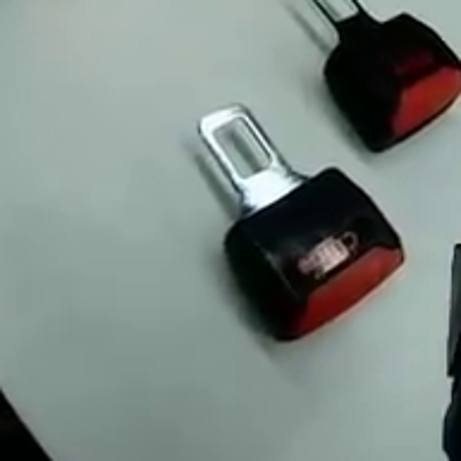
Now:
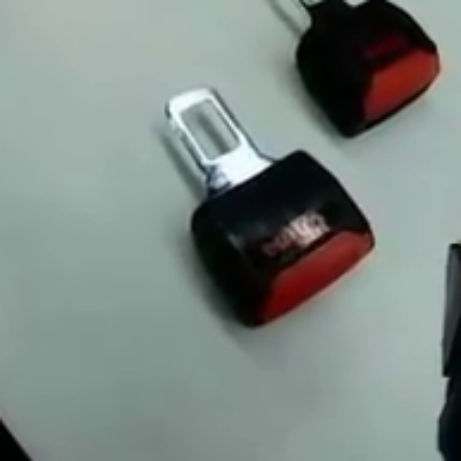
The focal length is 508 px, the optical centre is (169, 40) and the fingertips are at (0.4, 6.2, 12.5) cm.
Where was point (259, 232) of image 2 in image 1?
[294, 250]
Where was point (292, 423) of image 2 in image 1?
[319, 434]
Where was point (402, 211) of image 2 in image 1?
[428, 224]
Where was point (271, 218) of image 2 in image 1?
[305, 236]
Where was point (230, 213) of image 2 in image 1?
[265, 232]
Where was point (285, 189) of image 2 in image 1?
[318, 207]
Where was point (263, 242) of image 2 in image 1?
[299, 260]
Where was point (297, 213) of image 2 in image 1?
[331, 231]
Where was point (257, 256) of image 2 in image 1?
[293, 273]
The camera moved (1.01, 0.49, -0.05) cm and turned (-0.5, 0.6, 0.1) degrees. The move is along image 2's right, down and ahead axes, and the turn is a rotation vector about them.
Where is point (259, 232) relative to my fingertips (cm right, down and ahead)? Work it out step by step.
Match in image 1: (294, 250)
Lens distortion: too large to triangulate
Estimated depth ~ 15.6 cm
Right of the camera ~ 2.9 cm
Down from the camera ~ 6.3 cm
Offset = (right, down, depth) - fingertips = (2.9, 6.3, 15.6) - (0.4, 6.2, 12.5) = (2.5, 0.1, 3.1) cm
Would closing now pinch that exact spot? no
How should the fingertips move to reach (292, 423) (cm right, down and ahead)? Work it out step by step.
Match in image 1: (319, 434)
Lens distortion: too large to triangulate
Estimated depth ~ 13.5 cm
Right of the camera ~ 4.3 cm
Down from the camera ~ 13.3 cm
Offset = (right, down, depth) - fingertips = (4.3, 13.3, 13.5) - (0.4, 6.2, 12.5) = (3.9, 7.1, 1.0) cm
Would closing now pinch that exact spot? no
